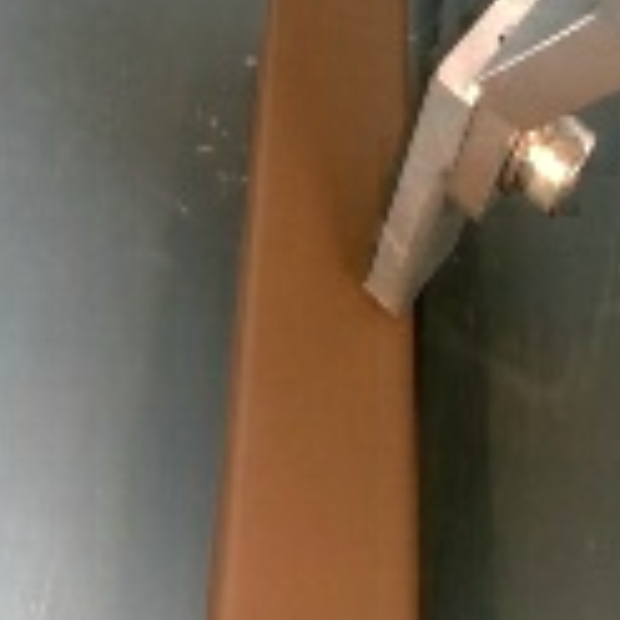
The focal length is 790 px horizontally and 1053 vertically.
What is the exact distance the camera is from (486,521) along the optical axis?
15.1 centimetres

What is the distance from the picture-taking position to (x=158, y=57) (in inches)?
8.35

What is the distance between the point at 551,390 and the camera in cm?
15.5

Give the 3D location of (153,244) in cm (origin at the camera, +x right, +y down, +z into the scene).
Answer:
(-3.8, -1.2, 18.8)

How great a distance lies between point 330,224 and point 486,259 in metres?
0.049

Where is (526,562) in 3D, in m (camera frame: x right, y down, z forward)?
(0.035, 0.031, 0.144)

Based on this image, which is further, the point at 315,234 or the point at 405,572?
the point at 315,234

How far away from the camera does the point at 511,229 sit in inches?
6.88

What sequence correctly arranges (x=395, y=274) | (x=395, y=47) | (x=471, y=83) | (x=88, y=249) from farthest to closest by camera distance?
1. (x=88, y=249)
2. (x=395, y=47)
3. (x=395, y=274)
4. (x=471, y=83)

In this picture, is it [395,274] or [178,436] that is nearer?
[395,274]

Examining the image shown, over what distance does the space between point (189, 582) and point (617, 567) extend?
0.247ft

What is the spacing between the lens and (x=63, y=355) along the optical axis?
172 millimetres

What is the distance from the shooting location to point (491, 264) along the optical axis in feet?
0.571

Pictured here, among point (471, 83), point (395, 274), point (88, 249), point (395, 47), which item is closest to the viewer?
point (471, 83)

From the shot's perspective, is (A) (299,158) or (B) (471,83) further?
(A) (299,158)

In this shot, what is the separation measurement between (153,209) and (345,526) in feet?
0.313

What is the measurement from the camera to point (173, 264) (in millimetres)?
187

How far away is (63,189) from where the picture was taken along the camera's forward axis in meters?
0.190

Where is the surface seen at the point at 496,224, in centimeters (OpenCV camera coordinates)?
(3.9, -1.4, 17.8)

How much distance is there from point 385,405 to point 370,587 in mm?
21

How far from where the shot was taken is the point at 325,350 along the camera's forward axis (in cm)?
12.9

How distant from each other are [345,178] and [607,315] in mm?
51

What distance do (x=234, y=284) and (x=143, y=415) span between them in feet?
0.104
